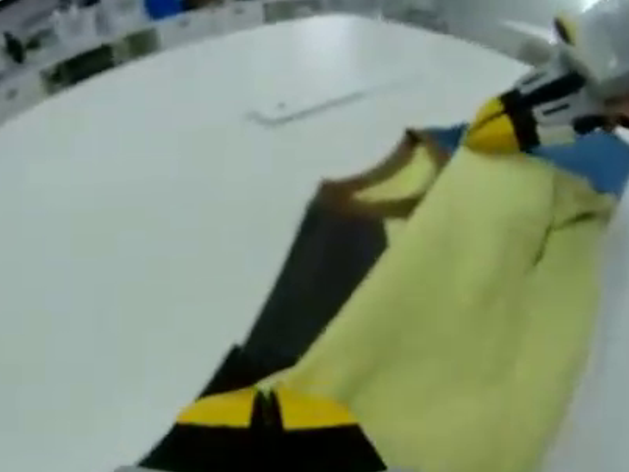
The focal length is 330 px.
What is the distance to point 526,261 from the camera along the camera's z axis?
0.578 ft

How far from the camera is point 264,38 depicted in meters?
0.66

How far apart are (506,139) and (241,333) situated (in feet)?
0.78

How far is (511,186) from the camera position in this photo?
21.1cm

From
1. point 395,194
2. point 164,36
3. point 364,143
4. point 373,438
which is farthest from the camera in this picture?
point 164,36

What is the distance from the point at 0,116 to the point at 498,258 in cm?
224.2

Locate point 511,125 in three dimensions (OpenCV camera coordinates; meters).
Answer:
(0.159, -0.087, 0.220)

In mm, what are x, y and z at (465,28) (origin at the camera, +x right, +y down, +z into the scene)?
(2284, -2923, 3721)

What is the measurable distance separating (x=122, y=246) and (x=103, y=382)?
0.327 feet

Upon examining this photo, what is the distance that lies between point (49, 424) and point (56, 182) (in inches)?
10.19

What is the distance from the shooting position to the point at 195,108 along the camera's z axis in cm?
36.1

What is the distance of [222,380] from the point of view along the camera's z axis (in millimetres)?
127

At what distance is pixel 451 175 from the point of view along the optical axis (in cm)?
23.1

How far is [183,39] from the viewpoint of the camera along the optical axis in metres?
1.74

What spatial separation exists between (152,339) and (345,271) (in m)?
0.11

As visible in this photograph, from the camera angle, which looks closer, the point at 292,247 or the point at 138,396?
the point at 138,396

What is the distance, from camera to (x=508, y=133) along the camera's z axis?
22.1cm

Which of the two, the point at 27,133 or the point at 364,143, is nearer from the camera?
the point at 364,143

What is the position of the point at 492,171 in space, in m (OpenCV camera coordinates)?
(0.139, -0.050, 0.228)

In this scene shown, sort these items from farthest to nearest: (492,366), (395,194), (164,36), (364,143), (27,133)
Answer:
(164,36) → (27,133) → (364,143) → (395,194) → (492,366)

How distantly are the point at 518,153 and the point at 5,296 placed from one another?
1.363 feet

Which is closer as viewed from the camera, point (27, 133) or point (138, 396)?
point (138, 396)

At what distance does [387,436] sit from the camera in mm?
111
